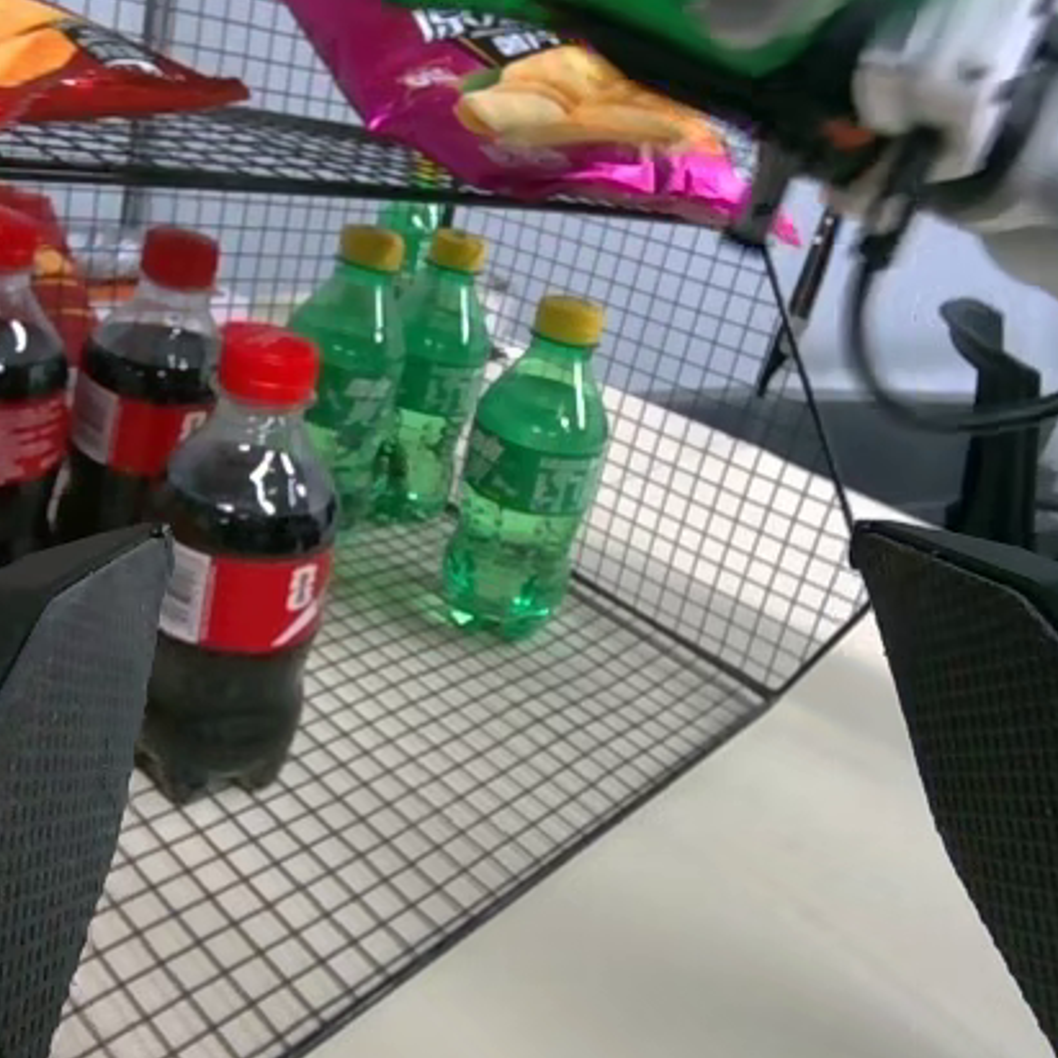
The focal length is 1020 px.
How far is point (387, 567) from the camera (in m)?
0.512
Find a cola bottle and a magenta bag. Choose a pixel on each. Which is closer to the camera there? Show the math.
Cola bottle: at (248, 500), depth: about 30.0 cm
Magenta bag: at (408, 65), depth: about 36.9 cm
Compare the depths: 30.0 < 36.9
Closer to the camera: cola bottle
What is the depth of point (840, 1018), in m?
0.315
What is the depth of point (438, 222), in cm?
57.1
